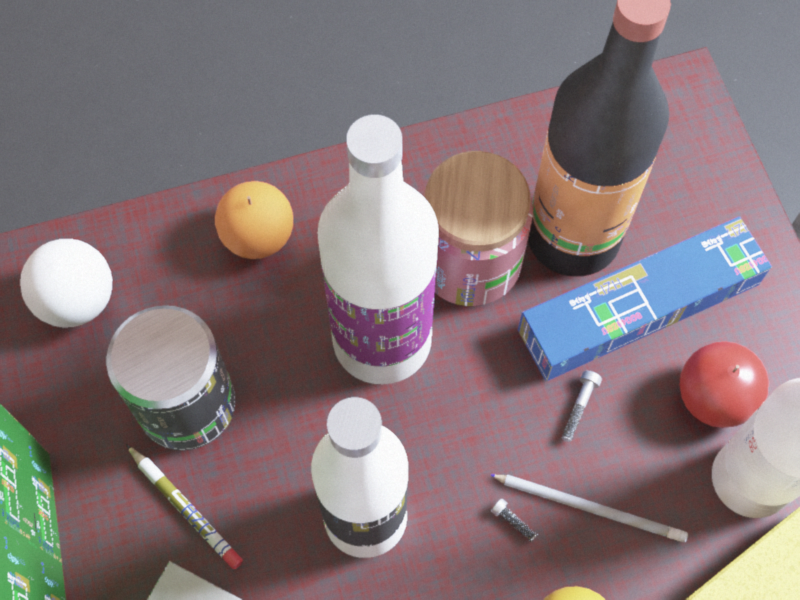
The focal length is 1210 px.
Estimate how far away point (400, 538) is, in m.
0.874
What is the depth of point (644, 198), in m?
0.981
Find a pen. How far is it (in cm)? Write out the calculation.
Pixel: (186, 509)
Endpoints: (126, 444), (238, 565)
Span in the image = √((238 - 126)² + (565 - 444)²) = 165 px
True span ≈ 12.5 cm
Distance from the camera = focal length · true span / span in the image = 1210 · 12.5 / 165 = 91.7 cm
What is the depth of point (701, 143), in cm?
100.1
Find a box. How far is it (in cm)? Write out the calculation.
Pixel: (642, 298)
Endpoints: (528, 349), (757, 245)
Span in the image = √((757 - 528)² + (349 - 245)²) = 252 px
True span ≈ 19.3 cm
Distance from the camera = focal length · true span / span in the image = 1210 · 19.3 / 252 = 92.7 cm
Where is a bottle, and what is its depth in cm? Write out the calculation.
Pixel: (601, 146)
Endpoints: (550, 123), (658, 147)
Span in the image = √((658 - 550)² + (147 - 123)²) = 111 px
True span ≈ 7.2 cm
Distance from the camera = focal length · true span / span in the image = 1210 · 7.2 / 111 = 78.5 cm
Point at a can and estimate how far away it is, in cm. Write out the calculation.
Pixel: (172, 377)
Endpoints: (128, 407), (217, 348)
Span in the image = √((217 - 128)² + (407 - 348)²) = 107 px
True span ≈ 7.1 cm
Distance from the camera = focal length · true span / span in the image = 1210 · 7.1 / 107 = 80.3 cm
